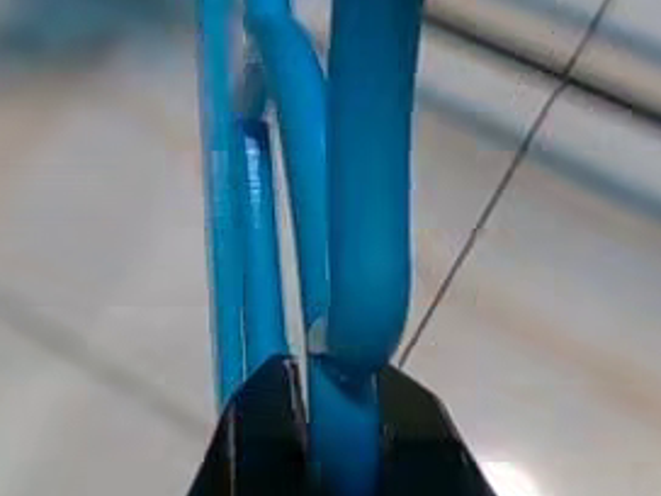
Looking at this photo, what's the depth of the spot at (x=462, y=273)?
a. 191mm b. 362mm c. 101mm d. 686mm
d
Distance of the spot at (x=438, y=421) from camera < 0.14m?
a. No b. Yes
b
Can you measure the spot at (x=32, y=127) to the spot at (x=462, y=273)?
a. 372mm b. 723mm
a
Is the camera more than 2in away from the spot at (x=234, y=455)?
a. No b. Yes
b
